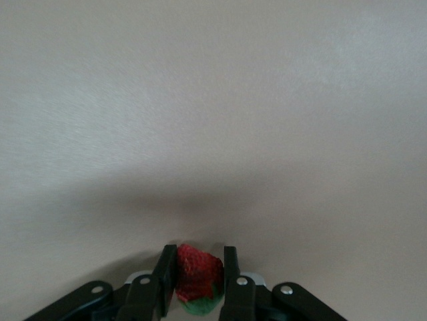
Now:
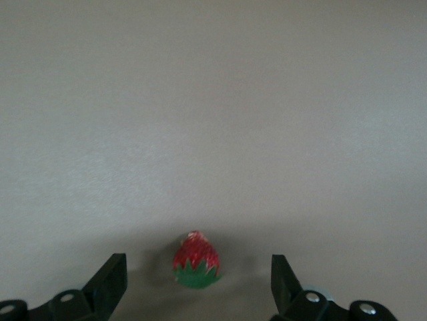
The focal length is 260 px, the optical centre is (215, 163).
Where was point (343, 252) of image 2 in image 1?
[377, 120]
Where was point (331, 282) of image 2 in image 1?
[367, 149]
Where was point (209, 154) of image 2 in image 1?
[241, 21]
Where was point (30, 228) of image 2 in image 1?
[60, 109]
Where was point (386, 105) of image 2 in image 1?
out of view
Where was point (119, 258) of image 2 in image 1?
on the gripper
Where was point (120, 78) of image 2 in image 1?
out of view
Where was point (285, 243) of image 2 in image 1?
[324, 113]
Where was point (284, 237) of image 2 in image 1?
[322, 107]
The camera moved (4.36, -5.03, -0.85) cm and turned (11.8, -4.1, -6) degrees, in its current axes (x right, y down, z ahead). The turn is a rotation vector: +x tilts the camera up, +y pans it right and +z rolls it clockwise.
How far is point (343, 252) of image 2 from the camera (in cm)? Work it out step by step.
Match in image 1: (377, 120)
Lens distortion: small
Corrected for the turn = (377, 120) rotated by (-11.8, 4.1, 6) degrees = (404, 192)
Parallax in x = 404 - 343 = 61 px
Pixels from centre = 404 - 215 = 189 px
Depth = (focal length * move right - pixels from centre * move ahead) / parallax = (260 * 4.36 - 189 * (-0.85)) / 61 = (1133.6 - (-160.65)) / 61 = 1294.25 / 61 = 21.2 cm
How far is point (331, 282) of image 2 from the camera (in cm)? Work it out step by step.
Match in image 1: (367, 149)
Lens distortion: small
Corrected for the turn = (367, 149) rotated by (-11.8, 4.1, 6) degrees = (394, 222)
Parallax in x = 394 - 331 = 63 px
Pixels from centre = 394 - 215 = 179 px
Depth = (focal length * move right - pixels from centre * move ahead) / parallax = (260 * 4.36 - 179 * (-0.85)) / 63 = (1133.6 - (-152.15)) / 63 = 1285.75 / 63 = 20.4 cm
